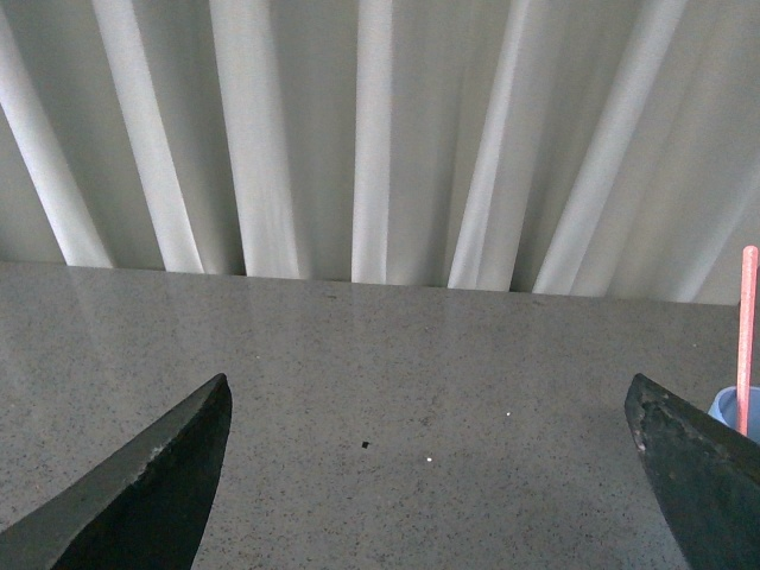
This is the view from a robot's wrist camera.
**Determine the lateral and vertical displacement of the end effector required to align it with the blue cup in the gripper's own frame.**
Right by 10.0 inches, down by 7.2 inches.

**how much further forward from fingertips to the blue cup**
7.4 inches.

